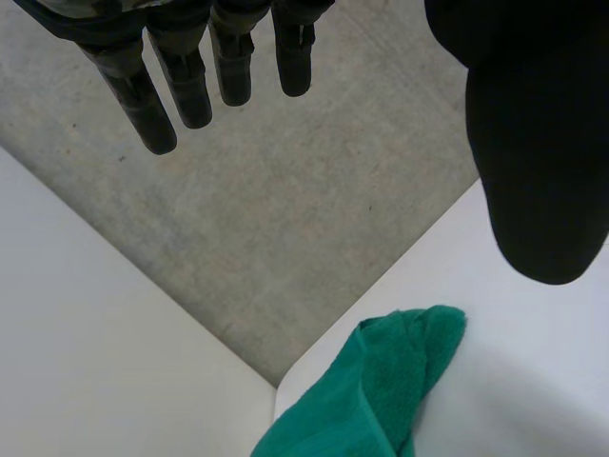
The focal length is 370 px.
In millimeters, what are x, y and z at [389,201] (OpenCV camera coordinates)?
(147, -53, 652)

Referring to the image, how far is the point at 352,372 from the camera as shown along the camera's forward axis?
1.257 feet

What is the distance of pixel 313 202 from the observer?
2.133ft

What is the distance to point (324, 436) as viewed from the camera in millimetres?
321

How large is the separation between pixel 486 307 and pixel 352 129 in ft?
1.246

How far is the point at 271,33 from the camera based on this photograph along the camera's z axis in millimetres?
611

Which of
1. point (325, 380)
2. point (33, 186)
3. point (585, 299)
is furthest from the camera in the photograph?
point (33, 186)

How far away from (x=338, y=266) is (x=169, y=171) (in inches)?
13.19

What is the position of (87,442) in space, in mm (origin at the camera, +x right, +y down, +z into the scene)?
(-201, 194, 341)

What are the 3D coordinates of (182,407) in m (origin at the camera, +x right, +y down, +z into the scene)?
(-0.155, 0.222, 0.468)

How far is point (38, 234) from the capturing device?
51.8 centimetres

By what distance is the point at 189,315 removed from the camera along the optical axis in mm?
658

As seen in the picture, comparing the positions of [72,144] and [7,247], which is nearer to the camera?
[7,247]

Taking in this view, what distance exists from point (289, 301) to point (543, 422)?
0.473 metres

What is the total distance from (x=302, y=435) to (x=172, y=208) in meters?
0.446

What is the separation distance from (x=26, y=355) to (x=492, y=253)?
0.503 m

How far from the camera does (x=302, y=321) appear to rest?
680 mm

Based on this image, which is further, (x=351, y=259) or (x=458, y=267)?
(x=351, y=259)

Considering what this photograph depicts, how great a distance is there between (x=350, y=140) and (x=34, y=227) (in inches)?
19.57

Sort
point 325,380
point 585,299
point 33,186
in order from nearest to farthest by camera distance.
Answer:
point 585,299, point 325,380, point 33,186

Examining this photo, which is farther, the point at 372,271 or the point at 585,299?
the point at 372,271

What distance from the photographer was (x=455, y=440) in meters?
0.276

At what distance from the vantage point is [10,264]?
44.0 cm
